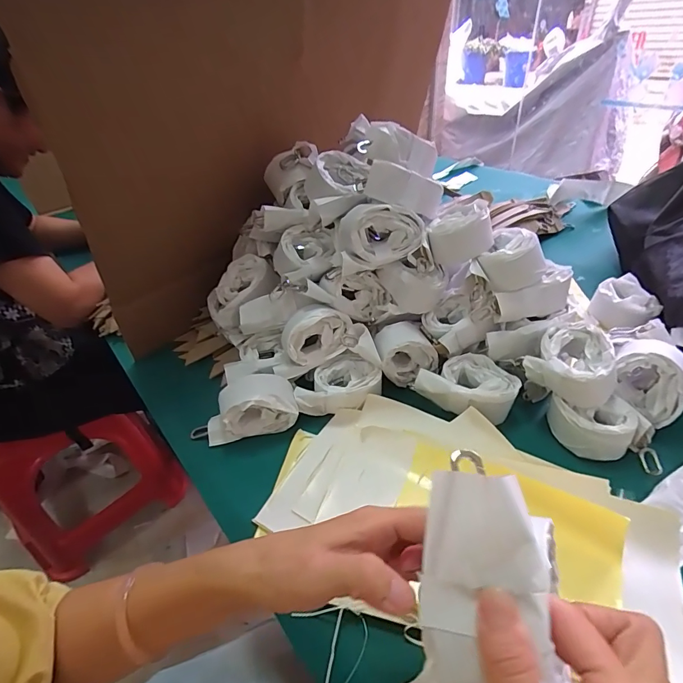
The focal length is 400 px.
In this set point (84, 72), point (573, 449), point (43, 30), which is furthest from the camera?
point (573, 449)

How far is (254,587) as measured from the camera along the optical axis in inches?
8.71

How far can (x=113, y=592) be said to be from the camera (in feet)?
0.96

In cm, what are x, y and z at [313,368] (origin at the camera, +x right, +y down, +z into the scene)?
(-3.7, 3.5, 53.6)

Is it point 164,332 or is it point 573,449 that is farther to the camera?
point 164,332

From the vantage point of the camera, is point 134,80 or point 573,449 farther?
point 573,449

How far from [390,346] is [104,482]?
1290 millimetres

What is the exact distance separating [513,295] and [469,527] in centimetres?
36.8

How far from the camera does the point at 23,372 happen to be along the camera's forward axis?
2.689 ft

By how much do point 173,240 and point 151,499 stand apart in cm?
85.0

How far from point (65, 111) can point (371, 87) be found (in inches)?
31.48

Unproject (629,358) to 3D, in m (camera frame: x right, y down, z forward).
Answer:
(0.330, 0.019, 0.462)

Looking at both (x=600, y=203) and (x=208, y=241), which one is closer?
(x=208, y=241)

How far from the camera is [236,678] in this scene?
1.357 feet

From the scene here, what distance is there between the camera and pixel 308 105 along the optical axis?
100.3 cm

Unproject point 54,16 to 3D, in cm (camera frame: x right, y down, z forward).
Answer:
(-18.7, -21.3, 26.3)

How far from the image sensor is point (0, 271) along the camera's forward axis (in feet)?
2.21

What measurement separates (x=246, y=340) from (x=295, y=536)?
1.275ft

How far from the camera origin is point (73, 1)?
23.8 cm

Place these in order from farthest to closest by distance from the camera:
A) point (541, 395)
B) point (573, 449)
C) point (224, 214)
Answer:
point (224, 214), point (541, 395), point (573, 449)

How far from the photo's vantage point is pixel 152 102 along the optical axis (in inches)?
13.59

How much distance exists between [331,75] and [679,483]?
3.131 feet

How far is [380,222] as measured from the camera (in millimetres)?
492
